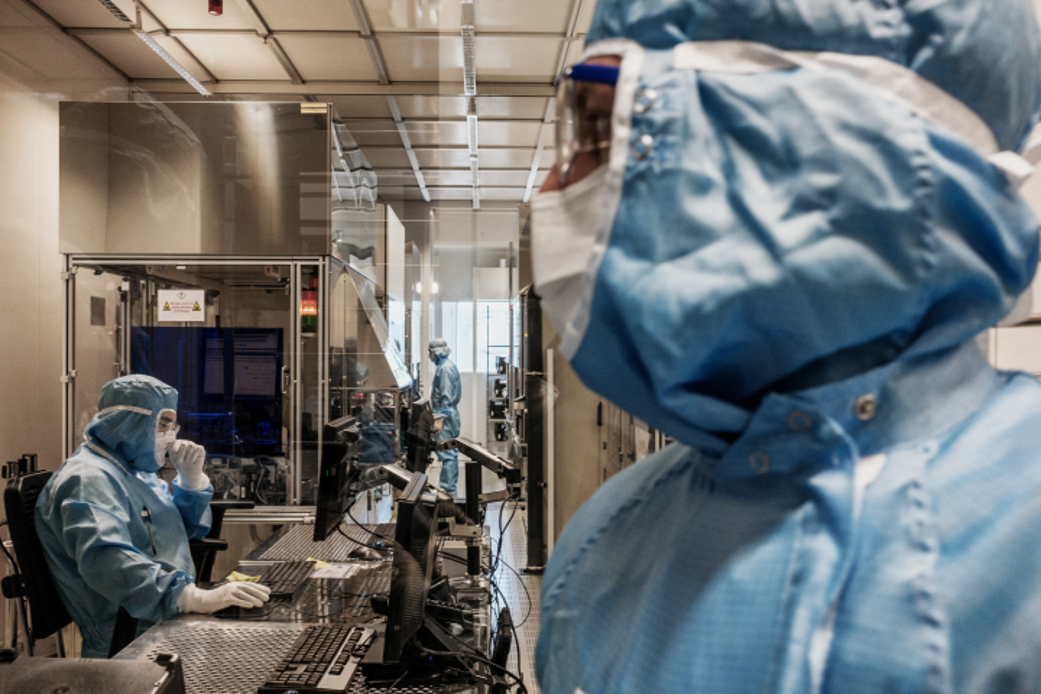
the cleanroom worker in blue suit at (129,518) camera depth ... 84 in.
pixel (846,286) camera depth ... 25 in.
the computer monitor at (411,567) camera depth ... 55 in.
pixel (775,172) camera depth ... 26 in.
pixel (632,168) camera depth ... 27 in.
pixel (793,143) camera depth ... 25 in.
